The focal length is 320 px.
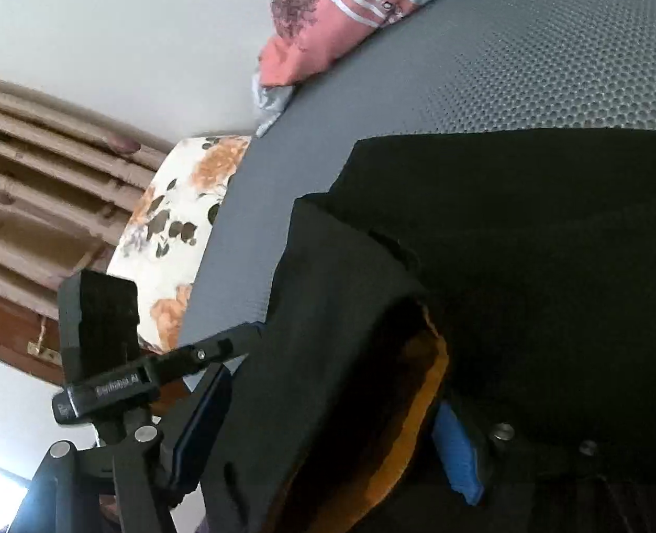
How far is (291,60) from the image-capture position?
0.415 meters

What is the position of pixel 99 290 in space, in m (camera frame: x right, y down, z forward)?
(-0.158, 0.015, 0.180)

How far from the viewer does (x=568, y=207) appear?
0.308ft

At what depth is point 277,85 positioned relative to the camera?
490 millimetres

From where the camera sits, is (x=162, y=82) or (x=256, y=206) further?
(x=162, y=82)

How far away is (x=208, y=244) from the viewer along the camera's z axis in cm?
64.4

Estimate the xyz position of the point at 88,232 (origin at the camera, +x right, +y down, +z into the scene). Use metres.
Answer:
(-0.792, -0.124, 0.834)

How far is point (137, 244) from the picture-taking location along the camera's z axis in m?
0.707

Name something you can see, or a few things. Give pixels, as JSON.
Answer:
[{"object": "pants", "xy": [562, 253]}]

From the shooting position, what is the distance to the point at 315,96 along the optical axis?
429mm

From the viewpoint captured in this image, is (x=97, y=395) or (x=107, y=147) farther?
(x=107, y=147)

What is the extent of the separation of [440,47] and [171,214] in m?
0.694

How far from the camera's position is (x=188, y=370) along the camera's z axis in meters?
0.153

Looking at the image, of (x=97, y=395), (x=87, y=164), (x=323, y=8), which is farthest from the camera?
(x=87, y=164)

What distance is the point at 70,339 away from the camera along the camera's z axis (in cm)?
14.6

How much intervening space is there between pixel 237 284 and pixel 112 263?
0.566 metres

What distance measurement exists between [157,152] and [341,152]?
982 mm

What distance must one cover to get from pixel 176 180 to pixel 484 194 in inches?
32.13
